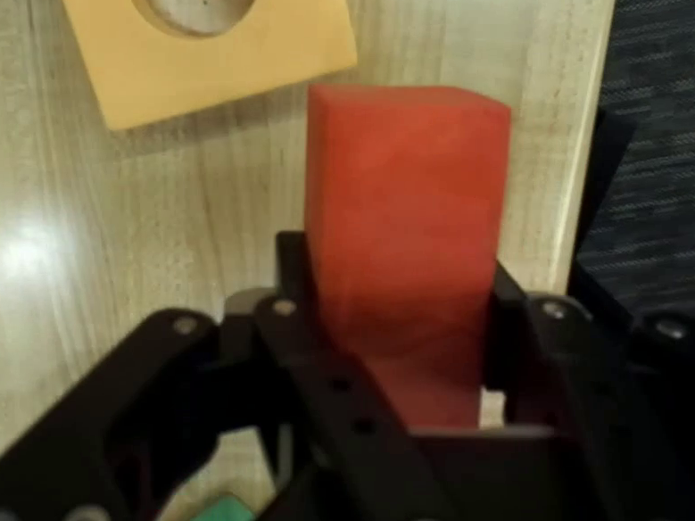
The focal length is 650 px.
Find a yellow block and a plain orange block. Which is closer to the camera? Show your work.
Yellow block: pixel (164, 71), depth ~ 18.5 cm
Plain orange block: pixel (406, 177), depth ~ 13.0 cm
Compare the depths: 13.0 < 18.5
Closer to the camera: plain orange block
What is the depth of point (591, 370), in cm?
10.0
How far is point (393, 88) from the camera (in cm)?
14.8
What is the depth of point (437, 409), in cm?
14.4
